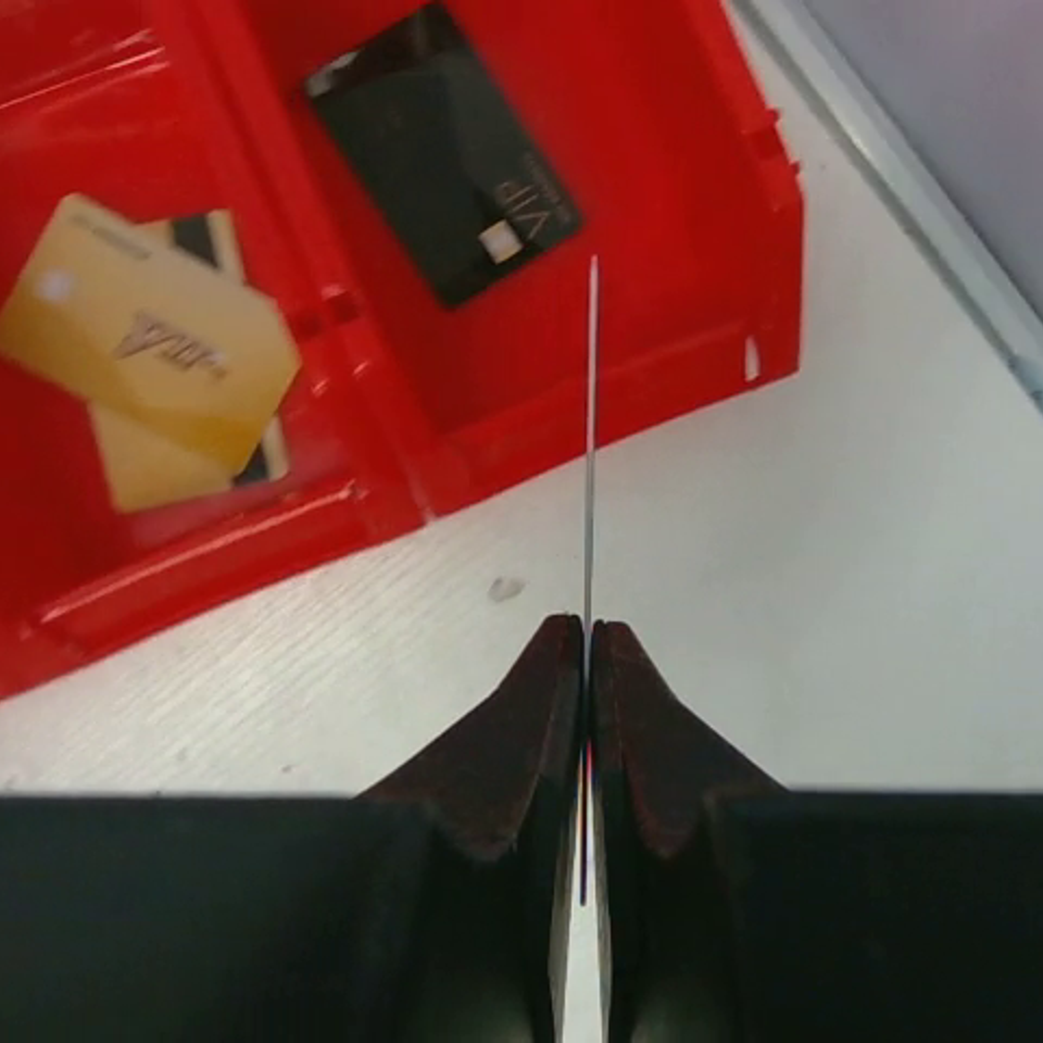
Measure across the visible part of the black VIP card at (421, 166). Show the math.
True size ≈ 5.2 cm
Edges: (374, 198), (511, 109)
Size in the image = √((511 - 374)² + (198 - 109)²) = 163 px
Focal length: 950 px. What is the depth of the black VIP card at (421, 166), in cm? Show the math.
Distance = focal length × true size / size in the image = 950 × 5.2 / 163 = 30.3 cm
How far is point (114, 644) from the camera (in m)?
0.27
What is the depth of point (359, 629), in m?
0.31
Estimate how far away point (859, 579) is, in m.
0.32
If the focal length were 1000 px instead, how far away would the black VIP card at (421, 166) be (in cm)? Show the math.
Distance = focal length × true size / size in the image = 1000 × 5.2 / 163 = 31.9 cm
